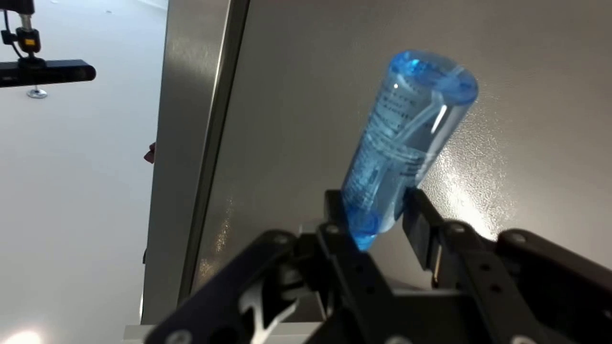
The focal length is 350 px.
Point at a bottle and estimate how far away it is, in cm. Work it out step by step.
Position in the image: (401, 139)
Edge pixels: (364, 128), (428, 169)
Size in pixels = √((428 - 364)² + (169 - 128)²) = 76 px
Real size ≈ 3.1 cm
Depth = focal length × real size / size in pixels = 350 × 3.1 / 76 = 14.3 cm
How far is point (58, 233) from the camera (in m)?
1.886
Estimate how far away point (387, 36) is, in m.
0.372
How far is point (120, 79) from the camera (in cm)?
279.8
